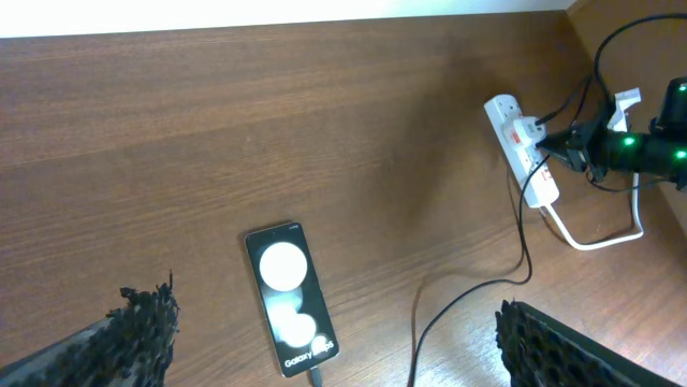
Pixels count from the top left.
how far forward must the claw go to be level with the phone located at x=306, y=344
About 21.1 centimeters.
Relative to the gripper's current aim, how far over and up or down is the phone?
Left 4.3 centimeters; down 25.7 centimeters.
